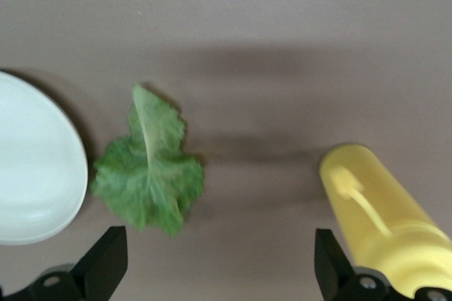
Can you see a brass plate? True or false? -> False.
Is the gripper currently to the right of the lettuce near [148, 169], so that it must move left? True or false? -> True.
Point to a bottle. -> [392, 226]
